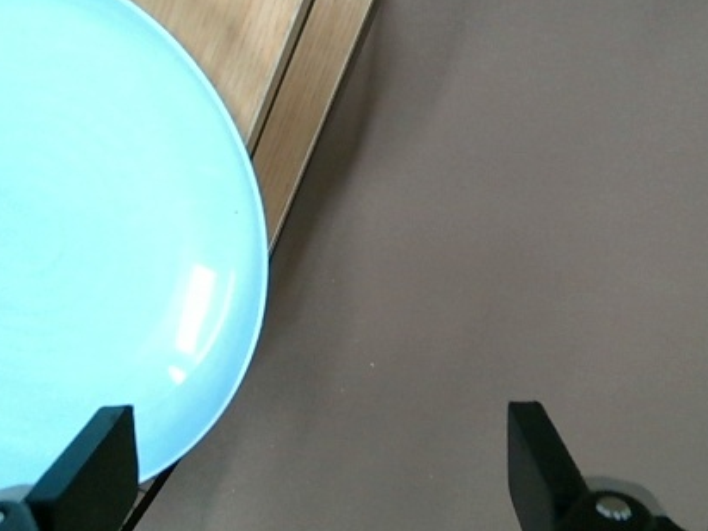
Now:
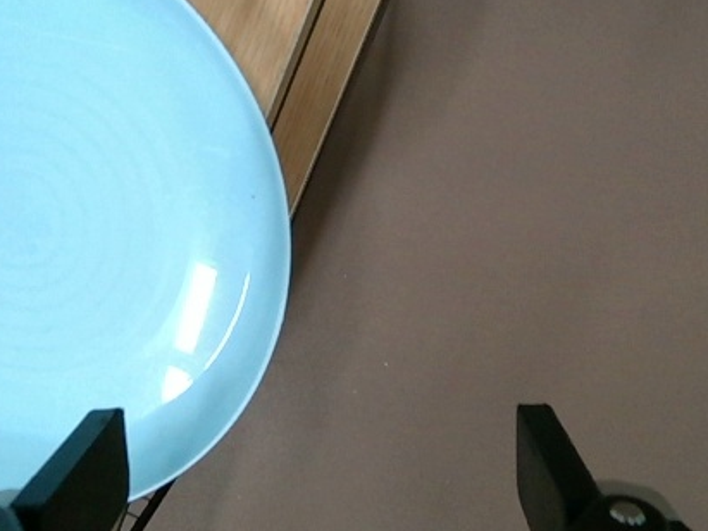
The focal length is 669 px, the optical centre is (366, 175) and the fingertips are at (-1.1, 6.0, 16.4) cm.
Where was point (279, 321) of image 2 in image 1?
[259, 326]
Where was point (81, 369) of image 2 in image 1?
[82, 368]
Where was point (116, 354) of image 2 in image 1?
[115, 354]
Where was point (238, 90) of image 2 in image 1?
[220, 116]
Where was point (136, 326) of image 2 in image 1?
[133, 328]
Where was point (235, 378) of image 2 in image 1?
[221, 374]
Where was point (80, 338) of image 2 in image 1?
[81, 340]
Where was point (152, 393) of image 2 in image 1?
[150, 390]
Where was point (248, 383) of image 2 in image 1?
[234, 379]
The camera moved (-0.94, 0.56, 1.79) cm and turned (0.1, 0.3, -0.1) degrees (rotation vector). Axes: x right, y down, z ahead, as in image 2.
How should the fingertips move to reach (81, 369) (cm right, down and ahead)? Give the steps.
Match in image 1: (82, 368)
Lens distortion: small
Without the rotation = (82, 368) rotated by (-0.1, -0.3, 0.1) degrees = (77, 369)
Parallax in x = 77 − 81 = -4 px, too small to triangulate
Depth ≈ 21.3 cm
Right of the camera = (x − centre x) × depth / focal length = (81 − 366) × 21.3 / 669 = -9.1 cm
Down from the camera = (y − centre y) × depth / focal length = (369 − 175) × 21.3 / 669 = 6.2 cm
Offset = (right, down, depth) − fingertips = (-9.1, 6.2, 21.3) − (-1.1, 6.0, 16.4) = (-8.0, 0.2, 4.9) cm
Is that point where the fingertips would close? no
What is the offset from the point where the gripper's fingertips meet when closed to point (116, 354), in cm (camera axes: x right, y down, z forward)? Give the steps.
Match in image 1: (115, 354)
Lens distortion: small
Without the rotation = (115, 354) rotated by (-0.1, -0.3, 0.1) degrees = (111, 355)
Parallax in x = 111 − 116 = -5 px, too small to triangulate
Depth ≈ 21.1 cm
Right of the camera = (x − centre x) × depth / focal length = (116 − 366) × 21.1 / 669 = -7.9 cm
Down from the camera = (y − centre y) × depth / focal length = (354 − 175) × 21.1 / 669 = 5.6 cm
Offset = (right, down, depth) − fingertips = (-7.9, 5.6, 21.1) − (-1.1, 6.0, 16.4) = (-6.8, -0.4, 4.7) cm
Is that point where the fingertips would close? no
